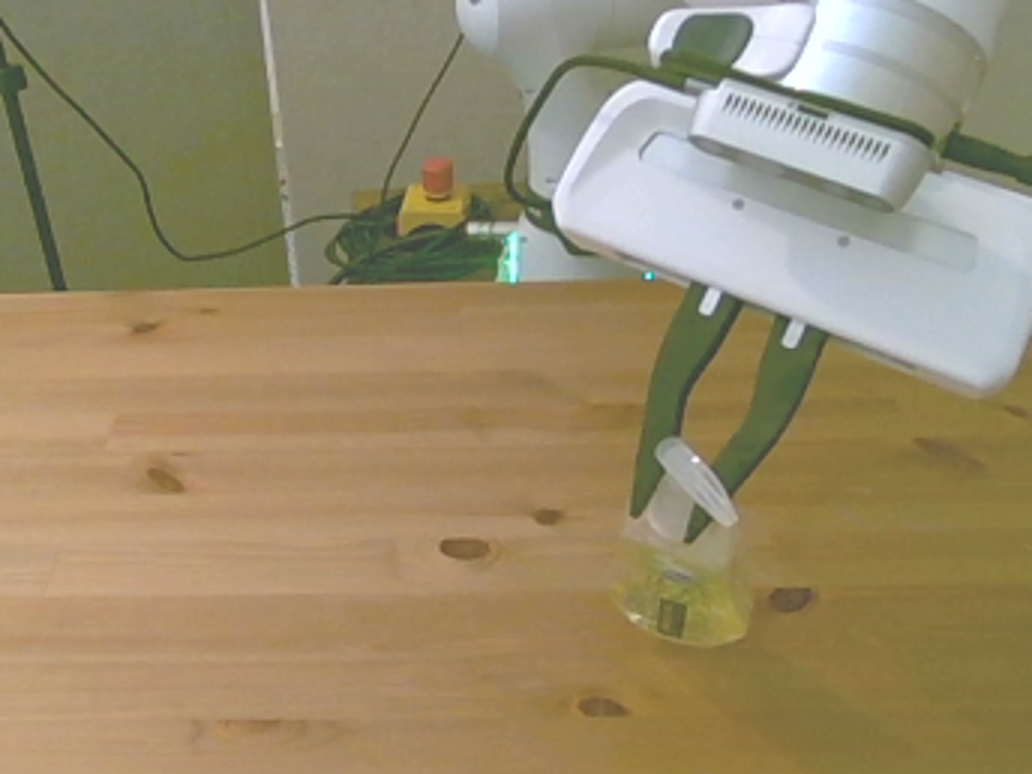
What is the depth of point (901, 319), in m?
0.45
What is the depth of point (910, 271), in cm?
45.5
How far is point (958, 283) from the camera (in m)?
0.45
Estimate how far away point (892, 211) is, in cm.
46.4
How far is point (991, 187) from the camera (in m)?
0.45
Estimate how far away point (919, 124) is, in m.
0.45
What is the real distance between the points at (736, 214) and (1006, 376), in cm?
12.0
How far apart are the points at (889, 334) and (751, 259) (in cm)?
6.1
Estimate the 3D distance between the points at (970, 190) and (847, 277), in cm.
5.5
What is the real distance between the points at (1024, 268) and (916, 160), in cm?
5.9
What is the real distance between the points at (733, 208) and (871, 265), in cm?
5.9
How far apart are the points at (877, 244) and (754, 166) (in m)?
0.06
